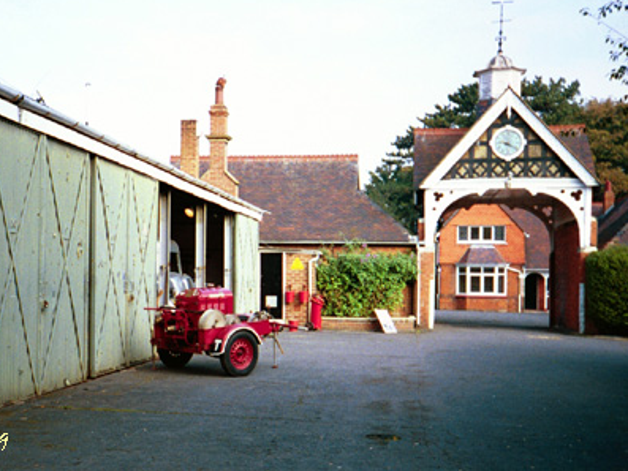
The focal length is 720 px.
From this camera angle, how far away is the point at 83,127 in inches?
389

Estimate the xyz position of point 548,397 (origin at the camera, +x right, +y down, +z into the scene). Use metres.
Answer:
(3.16, 2.19, 9.92)

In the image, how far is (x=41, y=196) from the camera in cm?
903

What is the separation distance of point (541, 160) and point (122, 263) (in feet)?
58.9

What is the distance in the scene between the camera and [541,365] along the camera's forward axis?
45.7 feet

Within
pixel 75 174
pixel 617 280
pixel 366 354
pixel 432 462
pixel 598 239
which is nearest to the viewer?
pixel 432 462

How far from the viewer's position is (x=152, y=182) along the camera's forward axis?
42.5ft

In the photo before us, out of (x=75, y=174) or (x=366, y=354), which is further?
(x=366, y=354)

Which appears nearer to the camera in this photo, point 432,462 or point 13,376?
point 432,462

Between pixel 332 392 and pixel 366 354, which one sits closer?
pixel 332 392

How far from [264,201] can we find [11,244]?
1994cm

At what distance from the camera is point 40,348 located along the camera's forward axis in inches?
352

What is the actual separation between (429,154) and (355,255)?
620cm

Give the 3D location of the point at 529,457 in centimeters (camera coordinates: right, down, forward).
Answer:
(187, 194, 639)

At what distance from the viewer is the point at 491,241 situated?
45.3 m

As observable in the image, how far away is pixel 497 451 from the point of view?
6.57 meters

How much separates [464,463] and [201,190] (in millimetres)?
10346

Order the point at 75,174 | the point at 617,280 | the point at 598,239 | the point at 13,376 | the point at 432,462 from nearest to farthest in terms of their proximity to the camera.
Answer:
1. the point at 432,462
2. the point at 13,376
3. the point at 75,174
4. the point at 617,280
5. the point at 598,239

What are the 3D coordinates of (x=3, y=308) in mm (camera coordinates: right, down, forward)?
(-3575, 849, 8108)

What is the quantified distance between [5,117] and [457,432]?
6068mm

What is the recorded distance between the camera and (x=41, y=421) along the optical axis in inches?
285

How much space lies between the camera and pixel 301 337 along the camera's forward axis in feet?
64.2

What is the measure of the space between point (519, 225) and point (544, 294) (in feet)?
15.2
